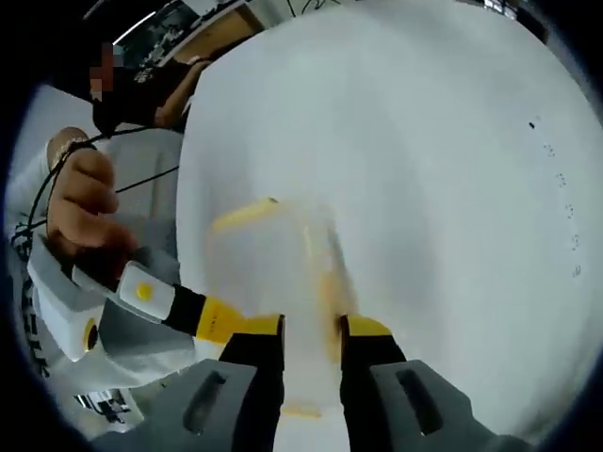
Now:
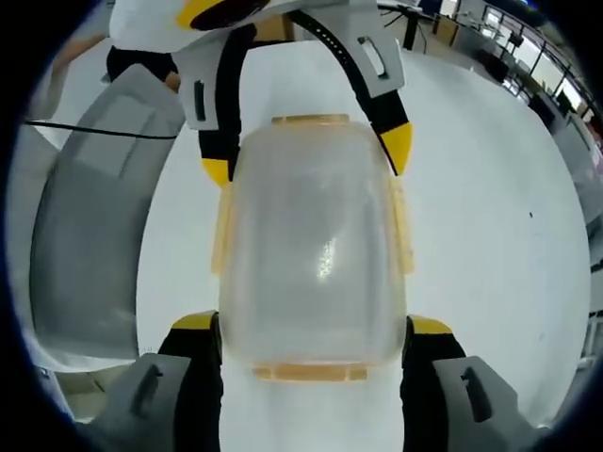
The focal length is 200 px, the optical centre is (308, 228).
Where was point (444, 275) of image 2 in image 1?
[424, 215]
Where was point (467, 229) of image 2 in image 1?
[446, 160]
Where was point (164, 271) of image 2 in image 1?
[198, 269]
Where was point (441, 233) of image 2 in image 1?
[412, 171]
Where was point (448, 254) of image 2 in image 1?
[424, 192]
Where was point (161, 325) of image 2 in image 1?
hidden
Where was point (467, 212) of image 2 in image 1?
[443, 142]
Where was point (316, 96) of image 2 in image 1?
[273, 86]
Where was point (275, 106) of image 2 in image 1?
[243, 109]
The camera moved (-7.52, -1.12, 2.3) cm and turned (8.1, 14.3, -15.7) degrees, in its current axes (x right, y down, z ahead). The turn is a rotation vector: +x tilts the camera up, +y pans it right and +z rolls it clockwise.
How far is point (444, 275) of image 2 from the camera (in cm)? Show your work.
Match in image 1: (424, 215)
Lens distortion: too large to triangulate
Depth: about 16.5 cm
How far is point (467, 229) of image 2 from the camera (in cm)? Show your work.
Match in image 1: (446, 160)
Lens distortion: too large to triangulate
Depth: about 17.6 cm
